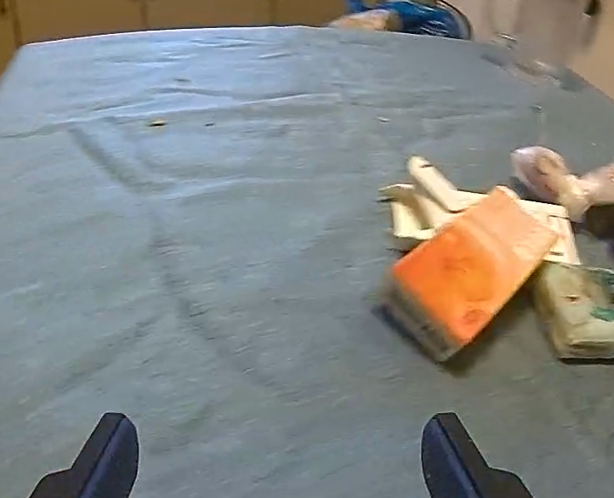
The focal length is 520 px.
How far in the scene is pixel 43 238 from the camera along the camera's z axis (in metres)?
0.255

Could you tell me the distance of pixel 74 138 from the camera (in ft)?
1.106

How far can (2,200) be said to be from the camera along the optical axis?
0.275 metres

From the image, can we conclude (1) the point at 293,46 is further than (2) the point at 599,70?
No

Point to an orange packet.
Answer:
(473, 273)

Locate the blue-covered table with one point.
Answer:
(201, 247)

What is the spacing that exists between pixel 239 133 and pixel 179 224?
112 millimetres

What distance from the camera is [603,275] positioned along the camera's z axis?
25.9 centimetres

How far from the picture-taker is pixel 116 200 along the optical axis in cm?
28.7

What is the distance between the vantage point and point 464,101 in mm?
470

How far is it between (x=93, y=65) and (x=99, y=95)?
7.6cm

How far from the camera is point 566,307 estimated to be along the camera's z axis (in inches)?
9.36

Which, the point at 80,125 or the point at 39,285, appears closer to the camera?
the point at 39,285

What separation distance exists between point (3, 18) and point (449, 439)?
1.540 metres

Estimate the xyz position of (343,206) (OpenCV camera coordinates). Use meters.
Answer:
(0.022, -0.025, 0.307)

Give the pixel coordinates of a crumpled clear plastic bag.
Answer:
(544, 170)

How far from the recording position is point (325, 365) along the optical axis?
0.216m

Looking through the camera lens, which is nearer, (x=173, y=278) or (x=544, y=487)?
(x=544, y=487)

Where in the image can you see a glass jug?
(532, 18)

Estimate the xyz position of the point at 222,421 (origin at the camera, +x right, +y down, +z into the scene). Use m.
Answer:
(-0.032, 0.066, 0.189)

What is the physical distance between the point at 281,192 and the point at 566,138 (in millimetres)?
309
